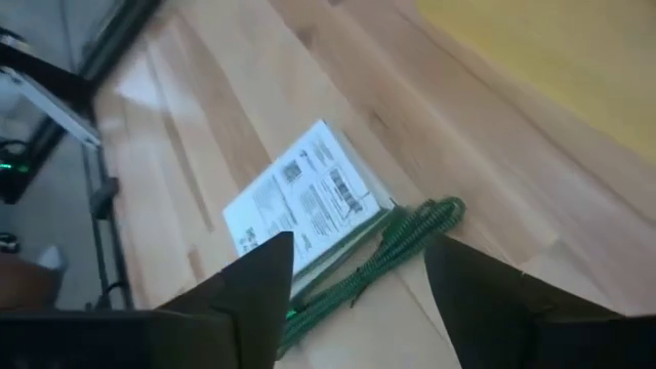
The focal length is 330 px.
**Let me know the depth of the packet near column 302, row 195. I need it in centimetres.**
23.6 centimetres, roughly.

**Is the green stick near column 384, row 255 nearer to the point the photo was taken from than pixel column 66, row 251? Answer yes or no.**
yes

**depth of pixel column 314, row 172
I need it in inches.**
Around 9.2 inches.

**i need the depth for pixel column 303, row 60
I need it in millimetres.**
Roughly 313 millimetres.

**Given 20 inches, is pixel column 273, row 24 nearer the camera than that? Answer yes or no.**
yes

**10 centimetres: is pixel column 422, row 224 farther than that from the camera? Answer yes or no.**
yes

